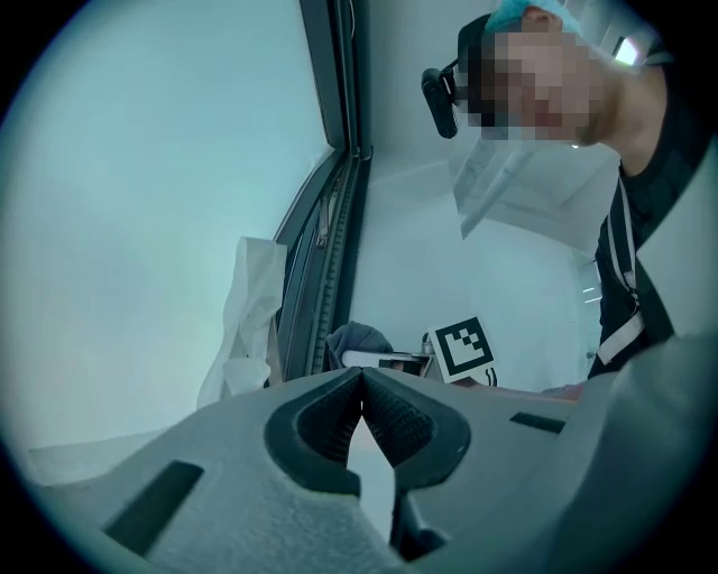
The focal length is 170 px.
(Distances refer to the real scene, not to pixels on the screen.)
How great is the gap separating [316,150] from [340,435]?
54.9 centimetres

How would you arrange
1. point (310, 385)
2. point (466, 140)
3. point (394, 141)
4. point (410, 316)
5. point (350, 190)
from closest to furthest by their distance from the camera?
point (310, 385) → point (410, 316) → point (350, 190) → point (394, 141) → point (466, 140)

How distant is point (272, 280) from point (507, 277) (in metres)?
1.99

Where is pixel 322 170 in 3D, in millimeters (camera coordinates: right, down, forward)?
(-96, -299, 389)

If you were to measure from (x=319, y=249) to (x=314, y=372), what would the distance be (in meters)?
0.25

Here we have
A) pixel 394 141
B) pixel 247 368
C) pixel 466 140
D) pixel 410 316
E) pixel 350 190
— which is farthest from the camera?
pixel 466 140

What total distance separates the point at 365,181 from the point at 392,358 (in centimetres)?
45.3

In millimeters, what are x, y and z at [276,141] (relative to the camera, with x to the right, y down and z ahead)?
(-158, -276, 248)

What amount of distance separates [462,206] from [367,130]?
0.96m

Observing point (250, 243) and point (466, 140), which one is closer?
point (250, 243)

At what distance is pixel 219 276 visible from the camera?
0.22 m

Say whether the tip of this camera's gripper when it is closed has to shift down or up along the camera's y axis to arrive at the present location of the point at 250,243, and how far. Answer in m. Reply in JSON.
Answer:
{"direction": "up", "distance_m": 0.124}

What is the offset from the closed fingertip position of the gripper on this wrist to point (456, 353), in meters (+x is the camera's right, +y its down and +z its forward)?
(0.092, 0.018, 0.045)

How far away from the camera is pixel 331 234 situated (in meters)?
0.34

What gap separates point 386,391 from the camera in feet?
0.26

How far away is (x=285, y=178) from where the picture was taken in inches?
12.35

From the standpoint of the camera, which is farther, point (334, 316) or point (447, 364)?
point (334, 316)

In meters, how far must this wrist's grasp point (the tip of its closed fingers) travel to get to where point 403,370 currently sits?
0.10

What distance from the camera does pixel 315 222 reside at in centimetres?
38.0

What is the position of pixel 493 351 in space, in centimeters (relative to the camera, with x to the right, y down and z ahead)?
(13.9, 6.9, 14.3)

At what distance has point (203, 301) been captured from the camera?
0.20 meters

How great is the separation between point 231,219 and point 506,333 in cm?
187.6

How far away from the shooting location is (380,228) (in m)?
0.41

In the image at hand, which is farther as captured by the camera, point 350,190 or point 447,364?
point 350,190

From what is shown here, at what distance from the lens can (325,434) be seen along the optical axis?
68 mm

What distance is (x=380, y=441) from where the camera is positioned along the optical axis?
0.09 metres

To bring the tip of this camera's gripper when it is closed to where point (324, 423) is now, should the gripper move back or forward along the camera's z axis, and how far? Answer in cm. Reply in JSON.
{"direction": "back", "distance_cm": 4.1}
